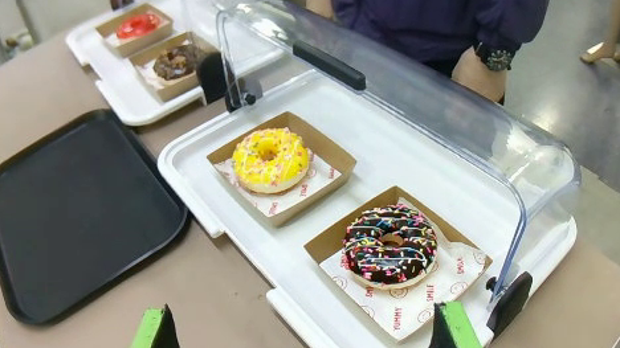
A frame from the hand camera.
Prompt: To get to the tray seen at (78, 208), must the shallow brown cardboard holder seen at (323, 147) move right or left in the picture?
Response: left

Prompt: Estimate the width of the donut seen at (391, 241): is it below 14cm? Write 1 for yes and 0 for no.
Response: 1

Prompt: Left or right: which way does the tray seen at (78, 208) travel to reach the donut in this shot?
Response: right

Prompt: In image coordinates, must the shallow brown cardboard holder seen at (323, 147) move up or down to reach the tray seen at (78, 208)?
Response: down

